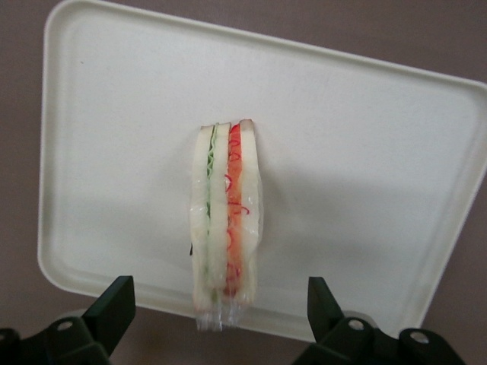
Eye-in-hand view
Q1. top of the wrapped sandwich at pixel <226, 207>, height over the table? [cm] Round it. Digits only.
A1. 8

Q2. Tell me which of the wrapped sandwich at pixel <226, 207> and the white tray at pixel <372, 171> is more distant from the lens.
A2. white tray

